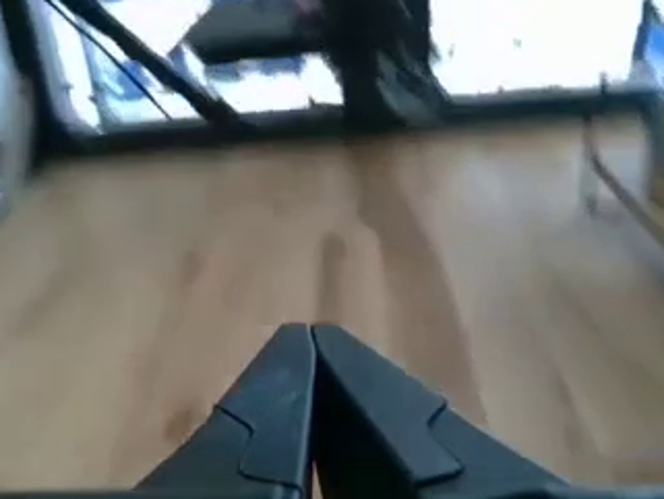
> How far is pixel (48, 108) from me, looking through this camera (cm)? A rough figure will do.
The camera sees pixel (48, 108) at a depth of 71 cm.
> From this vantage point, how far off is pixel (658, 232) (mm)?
In this image, the depth of pixel (658, 232) is roughly 415 mm.
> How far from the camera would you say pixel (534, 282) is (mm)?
In camera coordinates, pixel (534, 282) has a depth of 452 mm.
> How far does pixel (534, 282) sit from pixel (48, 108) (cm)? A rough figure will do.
The vector from pixel (48, 108) to pixel (534, 282) has a length of 54 cm.
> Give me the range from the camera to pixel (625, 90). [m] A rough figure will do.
The depth of pixel (625, 90) is 0.76 m.
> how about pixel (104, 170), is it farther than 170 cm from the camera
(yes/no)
no
